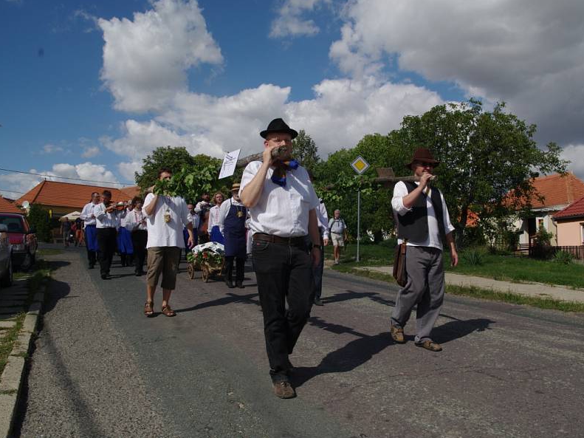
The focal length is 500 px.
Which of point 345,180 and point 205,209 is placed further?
point 205,209

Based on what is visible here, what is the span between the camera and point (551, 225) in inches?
1419

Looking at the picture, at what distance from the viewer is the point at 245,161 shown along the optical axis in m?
5.76

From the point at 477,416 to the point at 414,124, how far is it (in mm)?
27264

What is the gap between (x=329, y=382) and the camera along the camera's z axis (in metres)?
4.12

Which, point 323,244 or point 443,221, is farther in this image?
point 323,244

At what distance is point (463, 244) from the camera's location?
97.8 feet

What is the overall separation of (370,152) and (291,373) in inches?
2236

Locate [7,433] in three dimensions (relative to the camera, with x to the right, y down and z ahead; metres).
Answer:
(-1.75, 1.31, 3.10)

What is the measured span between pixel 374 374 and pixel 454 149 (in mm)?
25545

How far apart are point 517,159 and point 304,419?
26848mm

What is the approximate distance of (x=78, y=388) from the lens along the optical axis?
405 centimetres

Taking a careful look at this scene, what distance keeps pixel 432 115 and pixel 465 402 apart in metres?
26.6

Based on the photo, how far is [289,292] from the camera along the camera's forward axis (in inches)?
159

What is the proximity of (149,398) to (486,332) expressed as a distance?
3938 millimetres

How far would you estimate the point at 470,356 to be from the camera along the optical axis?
15.8 ft

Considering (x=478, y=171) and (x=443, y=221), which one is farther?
(x=478, y=171)

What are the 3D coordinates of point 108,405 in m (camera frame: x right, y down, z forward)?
(-1.34, 1.36, 3.68)

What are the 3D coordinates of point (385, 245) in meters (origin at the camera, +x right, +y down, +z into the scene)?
(6.35, 1.81, 34.43)

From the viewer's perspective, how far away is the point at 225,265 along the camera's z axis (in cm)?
1080

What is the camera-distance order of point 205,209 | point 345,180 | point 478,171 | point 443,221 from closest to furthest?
point 443,221
point 345,180
point 205,209
point 478,171

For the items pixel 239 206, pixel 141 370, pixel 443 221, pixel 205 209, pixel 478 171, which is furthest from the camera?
pixel 478 171

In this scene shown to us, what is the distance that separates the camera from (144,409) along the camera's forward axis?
3.60 meters
